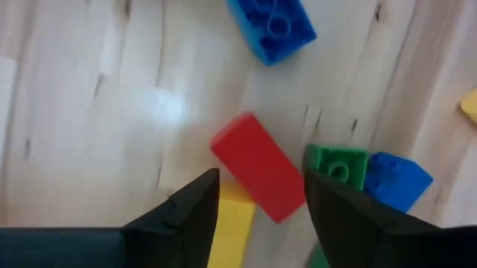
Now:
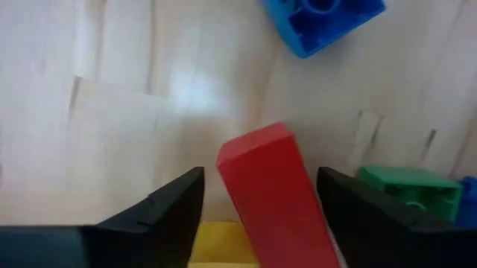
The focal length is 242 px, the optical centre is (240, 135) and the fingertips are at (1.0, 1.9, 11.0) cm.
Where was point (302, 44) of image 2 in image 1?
[267, 56]
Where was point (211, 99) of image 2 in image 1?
[204, 94]
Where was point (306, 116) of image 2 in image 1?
[271, 107]
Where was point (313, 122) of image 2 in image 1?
[276, 111]
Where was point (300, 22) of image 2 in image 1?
[265, 42]
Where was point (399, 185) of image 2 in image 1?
[331, 151]
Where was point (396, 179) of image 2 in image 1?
[329, 148]
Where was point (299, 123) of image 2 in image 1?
[266, 111]
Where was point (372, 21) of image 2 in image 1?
[310, 45]
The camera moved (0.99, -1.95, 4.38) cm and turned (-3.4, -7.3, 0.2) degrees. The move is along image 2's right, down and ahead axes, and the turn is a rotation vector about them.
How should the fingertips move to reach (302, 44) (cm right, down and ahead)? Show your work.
Same point in image 1: (267, 56)
Lens distortion: small
Corrected for the turn = (267, 56) rotated by (3.4, 7.3, -0.2) degrees = (299, 38)
Parallax in y = 38 - 44 = -6 px, too small to triangulate
Estimated depth: about 9.1 cm
Right of the camera = (x - centre x) * depth / focal length = (302 - 240) * 9.1 / 242 = 2.3 cm
Down from the camera = (y - centre y) * depth / focal length = (44 - 135) * 9.1 / 242 = -3.4 cm
From the fingertips = (right, down, depth) - fingertips = (2.3, -3.4, 9.1) - (1.0, 1.9, 11.0) = (1.3, -5.3, -1.9) cm
Is that point where the fingertips would close? no
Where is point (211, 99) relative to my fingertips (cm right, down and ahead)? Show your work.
Same point in image 1: (204, 94)
Lens distortion: small
Corrected for the turn = (204, 94) rotated by (3.4, 7.3, -0.2) degrees = (235, 80)
Parallax in x = 235 - 211 = 24 px
Pixels from centre = 235 - 240 = -5 px
Depth = (focal length * move right - pixels from centre * move ahead) / parallax = (242 * 0.99 - (-5) * 4.38) / 24 = (239.58 - (-21.9)) / 24 = 261.48 / 24 = 10.9 cm
Right of the camera = (x - centre x) * depth / focal length = (211 - 240) * 10.9 / 242 = -1.3 cm
Down from the camera = (y - centre y) * depth / focal length = (99 - 135) * 10.9 / 242 = -1.6 cm
From the fingertips = (right, down, depth) - fingertips = (-1.3, -1.6, 10.9) - (1.0, 1.9, 11.0) = (-2.3, -3.5, -0.1) cm
Is that point where the fingertips would close? no
